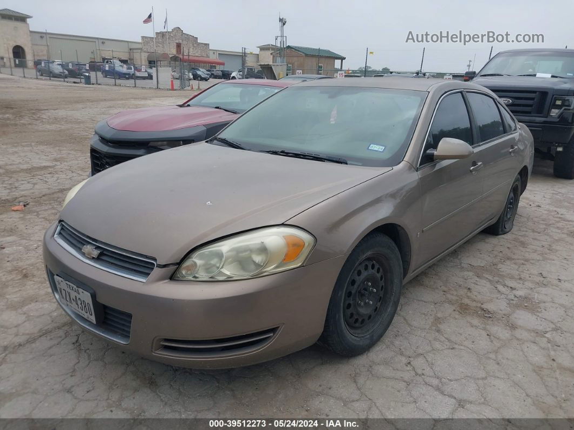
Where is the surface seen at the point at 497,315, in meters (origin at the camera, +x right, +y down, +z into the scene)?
(1.50, 0.72, 3.12)

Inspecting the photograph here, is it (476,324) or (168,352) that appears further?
(476,324)

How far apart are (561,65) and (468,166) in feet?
20.4

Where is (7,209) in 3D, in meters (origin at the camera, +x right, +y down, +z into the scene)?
(-3.12, -0.06, 4.88)

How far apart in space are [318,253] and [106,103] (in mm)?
17249

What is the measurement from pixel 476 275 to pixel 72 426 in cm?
317

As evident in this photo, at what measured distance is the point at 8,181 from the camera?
5969 millimetres

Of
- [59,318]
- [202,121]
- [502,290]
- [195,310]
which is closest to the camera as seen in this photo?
[195,310]

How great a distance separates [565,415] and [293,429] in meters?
1.38

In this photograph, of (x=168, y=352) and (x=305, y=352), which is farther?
(x=305, y=352)

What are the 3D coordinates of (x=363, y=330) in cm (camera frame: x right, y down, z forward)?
(45, 68, 256)

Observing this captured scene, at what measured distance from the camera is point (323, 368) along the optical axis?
247 cm

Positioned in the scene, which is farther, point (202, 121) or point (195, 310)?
point (202, 121)

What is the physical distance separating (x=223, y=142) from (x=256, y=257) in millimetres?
1646

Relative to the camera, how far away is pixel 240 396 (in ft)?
7.37

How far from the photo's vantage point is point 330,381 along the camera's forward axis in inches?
93.3

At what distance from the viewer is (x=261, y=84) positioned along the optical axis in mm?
6387

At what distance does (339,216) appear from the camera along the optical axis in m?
2.22

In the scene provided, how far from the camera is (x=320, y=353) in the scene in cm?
259

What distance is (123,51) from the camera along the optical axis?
248 feet

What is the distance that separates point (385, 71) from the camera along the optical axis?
74.3 ft

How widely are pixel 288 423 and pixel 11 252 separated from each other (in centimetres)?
306

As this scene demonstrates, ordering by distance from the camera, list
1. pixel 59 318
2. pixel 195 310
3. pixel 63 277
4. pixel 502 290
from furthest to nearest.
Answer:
1. pixel 502 290
2. pixel 59 318
3. pixel 63 277
4. pixel 195 310
